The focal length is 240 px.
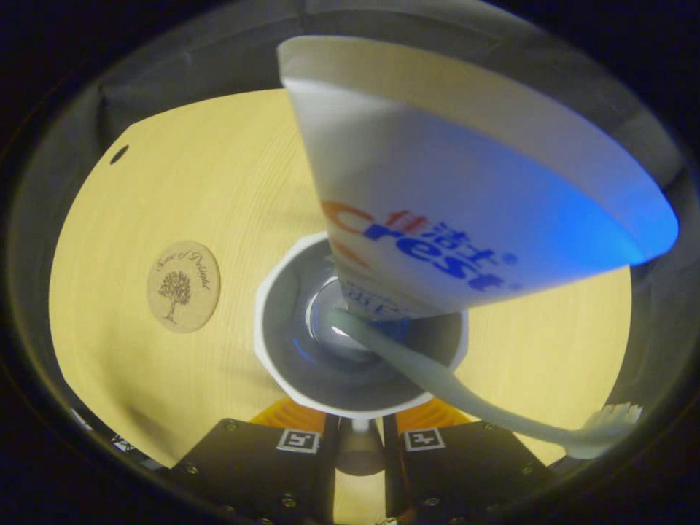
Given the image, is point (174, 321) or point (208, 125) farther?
point (208, 125)

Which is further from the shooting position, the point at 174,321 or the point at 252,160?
the point at 252,160

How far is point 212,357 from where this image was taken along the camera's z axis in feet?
0.513

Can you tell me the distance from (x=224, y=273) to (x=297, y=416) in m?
0.143

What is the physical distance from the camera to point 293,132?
221 mm

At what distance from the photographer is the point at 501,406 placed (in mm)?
142

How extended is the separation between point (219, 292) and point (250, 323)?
0.130 feet

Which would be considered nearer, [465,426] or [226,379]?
[465,426]

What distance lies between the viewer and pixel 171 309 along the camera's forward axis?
0.533 ft

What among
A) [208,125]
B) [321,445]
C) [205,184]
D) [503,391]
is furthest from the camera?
[208,125]

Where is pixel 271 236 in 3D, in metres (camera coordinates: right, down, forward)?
(-0.065, -0.024, 0.185)

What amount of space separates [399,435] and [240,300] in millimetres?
156

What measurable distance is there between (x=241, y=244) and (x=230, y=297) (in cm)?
5.0

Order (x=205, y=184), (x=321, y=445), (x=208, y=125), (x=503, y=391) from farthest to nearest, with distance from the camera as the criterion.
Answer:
(x=208, y=125) → (x=205, y=184) → (x=503, y=391) → (x=321, y=445)

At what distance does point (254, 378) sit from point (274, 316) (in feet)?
0.364

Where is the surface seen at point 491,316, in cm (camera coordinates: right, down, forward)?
(11.8, 5.1, 16.7)

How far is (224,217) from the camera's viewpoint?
18.9cm

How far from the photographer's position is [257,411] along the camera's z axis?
145mm

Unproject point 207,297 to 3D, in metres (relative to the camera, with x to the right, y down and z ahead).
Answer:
(-0.119, 0.031, 0.167)

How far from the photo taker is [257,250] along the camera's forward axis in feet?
0.596

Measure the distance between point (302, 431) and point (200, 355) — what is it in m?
0.144

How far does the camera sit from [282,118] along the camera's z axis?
0.230m

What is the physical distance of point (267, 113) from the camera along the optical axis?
23.4cm
